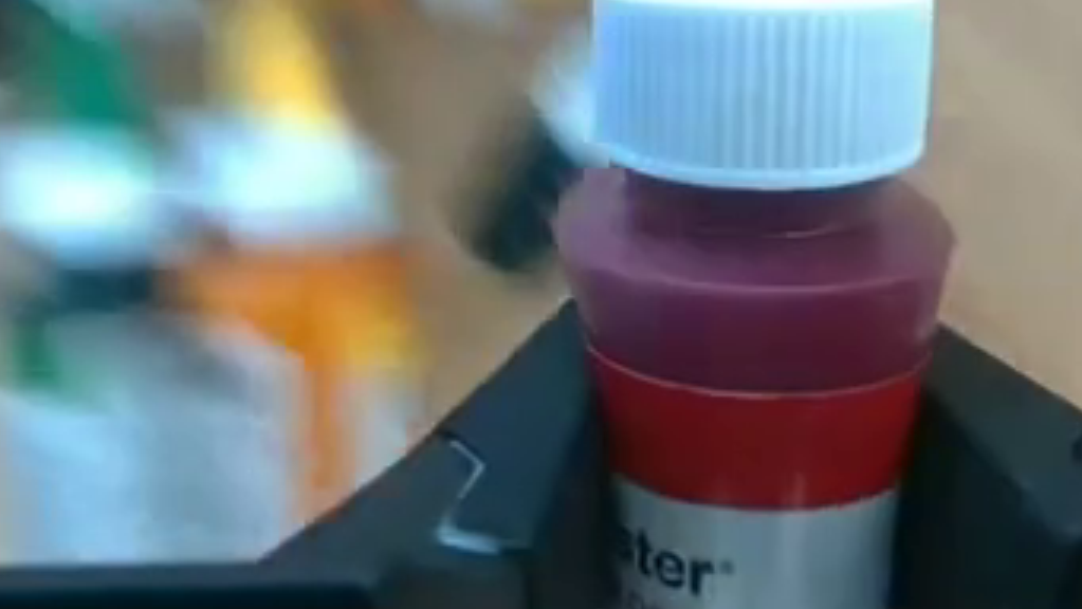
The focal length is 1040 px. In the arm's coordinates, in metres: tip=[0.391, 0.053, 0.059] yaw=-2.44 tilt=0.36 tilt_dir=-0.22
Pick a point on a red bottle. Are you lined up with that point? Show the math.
Red bottle: at (756, 248)
Where the gripper would land: (757, 355)
Error right in the picture ≈ 0.004 m
Error up in the picture ≈ 0.017 m
Picture right, in the arm's axes = (cos(yaw), sin(yaw)) = (cos(-2.44), sin(-2.44)) = (-0.764, -0.645)
Picture up, in the arm's axes = (-sin(yaw), cos(yaw)) = (0.645, -0.764)
Move = error right × picture right + error up × picture up = 0.004 × (-0.764, -0.645) + 0.017 × (0.645, -0.764) = (0.008, -0.016) m
Goal = tip + move = (0.391, 0.053) + (0.008, -0.016) = (0.399, 0.037) m
Length of the move = √(0.008² + (-0.016)²) = 0.018 m
Lined up (within 0.02 m)? 0.018 < 0.02, so yes
